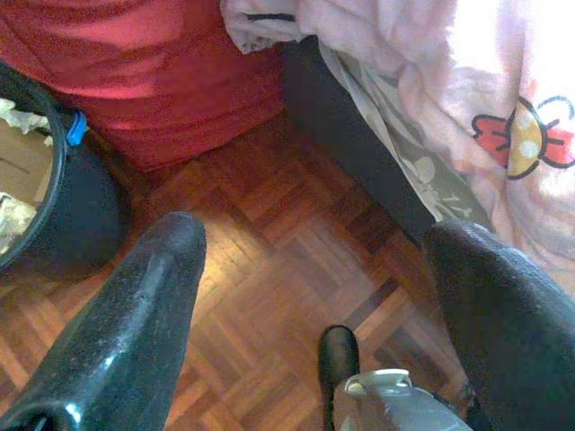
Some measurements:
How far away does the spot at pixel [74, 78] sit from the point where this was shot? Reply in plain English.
I'd estimate 44.8 cm.
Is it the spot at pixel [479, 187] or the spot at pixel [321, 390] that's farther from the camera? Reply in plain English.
The spot at pixel [321, 390] is deeper.
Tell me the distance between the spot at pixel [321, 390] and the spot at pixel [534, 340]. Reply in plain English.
65.0 cm
